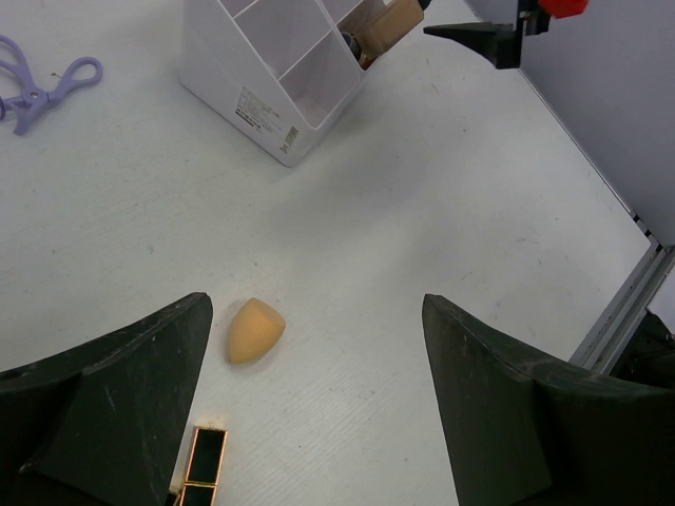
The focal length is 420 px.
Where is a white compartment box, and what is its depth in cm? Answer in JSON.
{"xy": [258, 60], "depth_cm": 32.9}
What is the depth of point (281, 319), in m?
0.345
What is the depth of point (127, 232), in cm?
34.3
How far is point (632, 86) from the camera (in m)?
0.605
